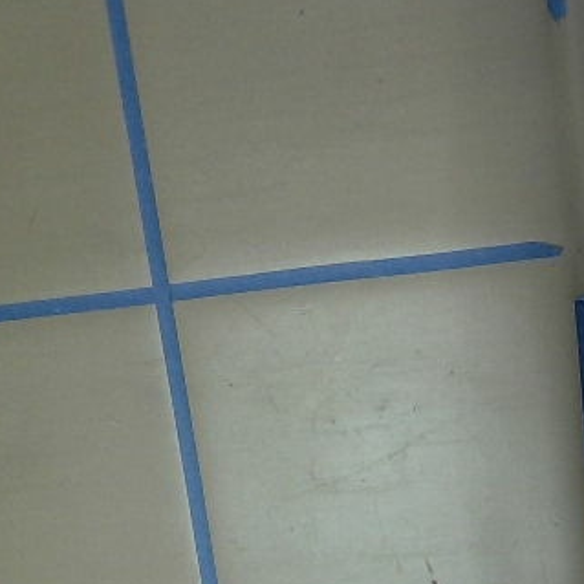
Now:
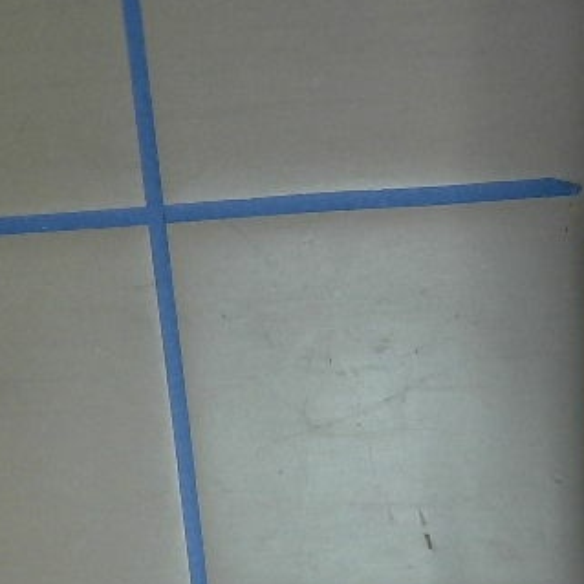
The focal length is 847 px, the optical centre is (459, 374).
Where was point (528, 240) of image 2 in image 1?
[515, 300]
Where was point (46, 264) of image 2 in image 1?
[60, 344]
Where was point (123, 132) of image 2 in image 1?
[127, 217]
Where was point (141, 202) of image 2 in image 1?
[148, 282]
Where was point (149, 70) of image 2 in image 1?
[149, 158]
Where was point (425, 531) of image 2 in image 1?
[432, 578]
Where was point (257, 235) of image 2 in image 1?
[258, 307]
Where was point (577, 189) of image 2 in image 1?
[559, 250]
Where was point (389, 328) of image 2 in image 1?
[388, 389]
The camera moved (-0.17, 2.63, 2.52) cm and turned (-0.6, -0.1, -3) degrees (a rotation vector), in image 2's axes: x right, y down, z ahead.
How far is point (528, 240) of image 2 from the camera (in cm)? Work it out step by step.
In image 1: (515, 300)
Lens distortion: small
Without the rotation = (515, 300) rotated by (0.6, 0.1, 3) degrees = (521, 294)
Parallax in y = 294 - 240 = 54 px
Pixels from centre = 294 - 374 = -80 px
Depth = (focal length * move down - pixels from centre * move ahead) / parallax = (847 * 2.63 - (-80) * 2.52) / 54 = (2227.61 - (-201.6)) / 54 = 2429.21 / 54 = 45.0 cm
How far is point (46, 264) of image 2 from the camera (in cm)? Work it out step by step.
In image 1: (60, 344)
Lens distortion: small
Without the rotation = (60, 344) rotated by (0.6, 0.1, 3) degrees = (64, 314)
Parallax in y = 314 - 264 = 50 px
Pixels from centre = 314 - 374 = -60 px
Depth = (focal length * move down - pixels from centre * move ahead) / parallax = (847 * 2.63 - (-60) * 2.52) / 50 = (2227.61 - (-151.2)) / 50 = 2378.81 / 50 = 47.6 cm
